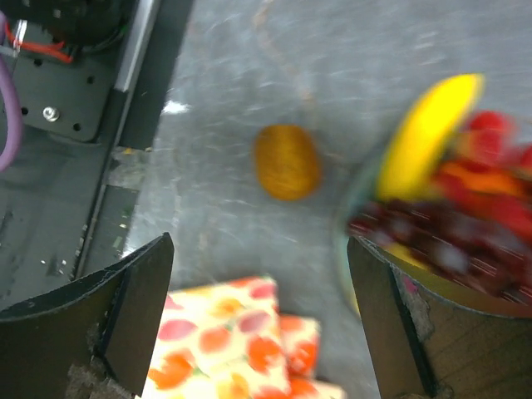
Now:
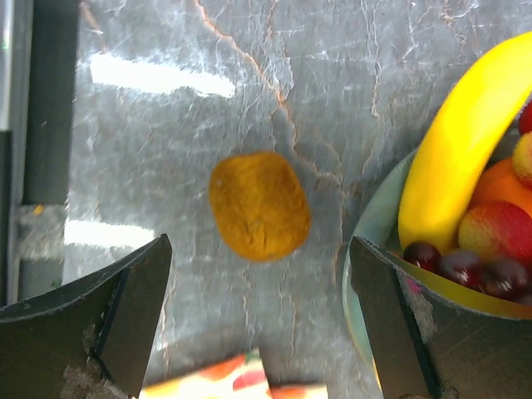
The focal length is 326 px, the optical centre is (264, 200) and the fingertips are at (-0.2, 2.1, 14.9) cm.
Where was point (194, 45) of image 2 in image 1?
[255, 56]
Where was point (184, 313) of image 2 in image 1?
[219, 241]
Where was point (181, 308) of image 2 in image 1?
[217, 237]
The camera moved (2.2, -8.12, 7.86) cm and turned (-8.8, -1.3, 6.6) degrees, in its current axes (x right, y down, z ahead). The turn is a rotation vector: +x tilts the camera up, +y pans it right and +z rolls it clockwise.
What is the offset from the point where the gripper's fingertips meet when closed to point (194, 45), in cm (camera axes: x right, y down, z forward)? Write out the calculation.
Same point in image 1: (255, 56)
Lens distortion: small
Corrected for the turn = (255, 56) rotated by (8.8, 1.3, -6.6) degrees = (241, -7)
Shift in y = -7 − 45 = -52 px
Pixels from centre = -7 − 200 = -207 px
Depth = (focal length × move down − pixels from centre × move ahead) / shift = (326 × (-8.12) − (-207) × 7.86) / (-52) = (-2647.12 − (-1627.02)) / (-52) = -1020.1 / (-52) = 19.6 cm
Right of the camera = (x − centre x) × depth / focal length = (194 − 264) × 19.6 / 326 = -4.2 cm
Down from the camera = (y − centre y) × depth / focal length = (45 − 200) × 19.6 / 326 = -9.3 cm
Offset = (right, down, depth) − fingertips = (-4.2, -9.3, 19.6) − (-0.2, 2.1, 14.9) = (-4.0, -11.4, 4.7) cm
Is that point where the fingertips would close? no
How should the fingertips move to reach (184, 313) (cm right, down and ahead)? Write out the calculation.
Same point in image 1: (219, 241)
Lens distortion: small
Corrected for the turn = (219, 241) rotated by (8.8, 1.3, -6.6) degrees = (229, 195)
Shift in y = 195 − 313 = -118 px
Pixels from centre = 195 − 200 = -5 px
Depth = (focal length × move down − pixels from centre × move ahead) / shift = (326 × (-8.12) − (-5) × 7.86) / (-118) = (-2647.12 − (-39.3)) / (-118) = -2607.82 / (-118) = 22.1 cm
Right of the camera = (x − centre x) × depth / focal length = (184 − 264) × 22.1 / 326 = -5.4 cm
Down from the camera = (y − centre y) × depth / focal length = (313 − 200) × 22.1 / 326 = 7.7 cm
Offset = (right, down, depth) − fingertips = (-5.4, 7.7, 22.1) − (-0.2, 2.1, 14.9) = (-5.2, 5.6, 7.2) cm
Is that point where the fingertips would close? no
